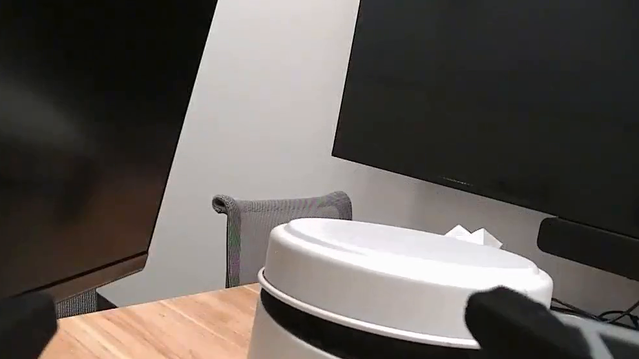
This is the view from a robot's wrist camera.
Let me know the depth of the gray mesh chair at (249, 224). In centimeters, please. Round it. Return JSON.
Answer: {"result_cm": 120}
